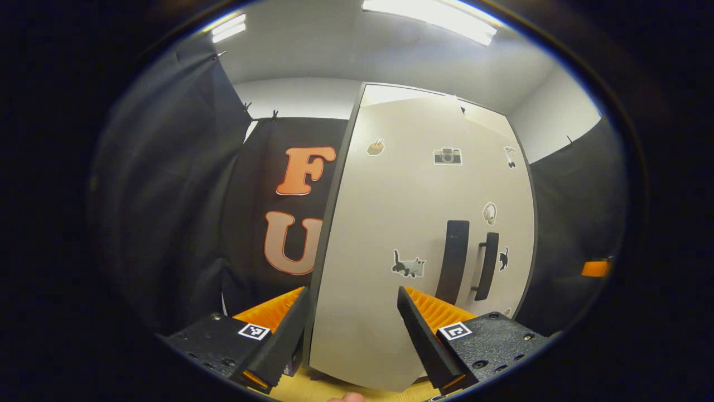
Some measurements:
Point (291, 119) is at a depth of 106.4 cm.
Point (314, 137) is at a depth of 100.7 cm.
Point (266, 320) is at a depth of 7.3 cm.
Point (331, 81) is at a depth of 147.3 cm.
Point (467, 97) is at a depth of 139.4 cm.
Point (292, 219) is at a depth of 86.7 cm.
